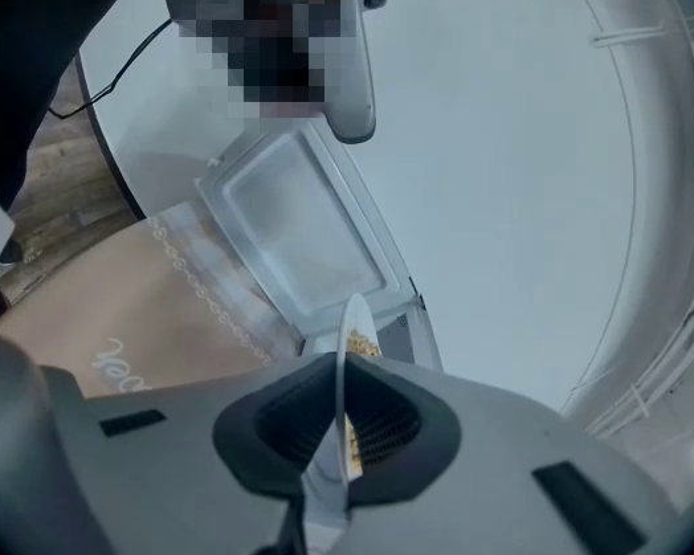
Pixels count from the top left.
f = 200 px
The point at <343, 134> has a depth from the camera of 9 centimetres.
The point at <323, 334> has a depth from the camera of 37 centimetres.
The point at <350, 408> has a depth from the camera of 10 centimetres.
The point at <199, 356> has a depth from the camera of 22 centimetres.
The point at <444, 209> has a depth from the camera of 42 centimetres.
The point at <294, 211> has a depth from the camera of 28 centimetres.
